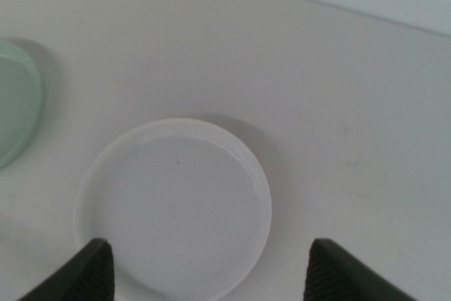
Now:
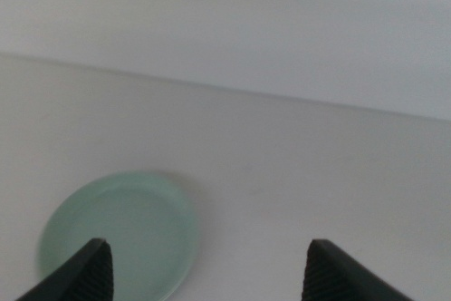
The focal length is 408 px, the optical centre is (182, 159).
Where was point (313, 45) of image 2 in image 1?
out of view
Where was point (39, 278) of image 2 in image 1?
[75, 235]
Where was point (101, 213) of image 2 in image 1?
[153, 159]
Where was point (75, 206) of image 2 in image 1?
[121, 146]
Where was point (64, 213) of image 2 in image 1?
[108, 154]
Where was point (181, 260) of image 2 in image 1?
[250, 239]
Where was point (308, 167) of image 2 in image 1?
[442, 127]
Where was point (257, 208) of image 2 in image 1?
[360, 178]
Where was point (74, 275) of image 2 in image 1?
on the gripper
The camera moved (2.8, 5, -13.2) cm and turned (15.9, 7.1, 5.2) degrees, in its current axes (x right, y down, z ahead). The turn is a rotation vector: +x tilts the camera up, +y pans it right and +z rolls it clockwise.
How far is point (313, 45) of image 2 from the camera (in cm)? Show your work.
In image 1: out of view, so can't triangulate
Depth ≈ 52.1 cm
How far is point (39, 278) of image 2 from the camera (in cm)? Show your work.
In image 1: (75, 235)
Lens distortion: small
With the camera's turn undone = (75, 235) rotated by (-15.9, -7.1, -5.2) degrees = (18, 382)
Parallax in y = 382 - 278 = 104 px
Pixels from centre = 382 - 159 = 223 px
Depth = (focal length * move down - pixels from centre * move ahead) / parallax = (408 * 5 - 223 * (-13.2)) / 104 = (2040 - (-2943.6)) / 104 = 4983.6 / 104 = 47.9 cm
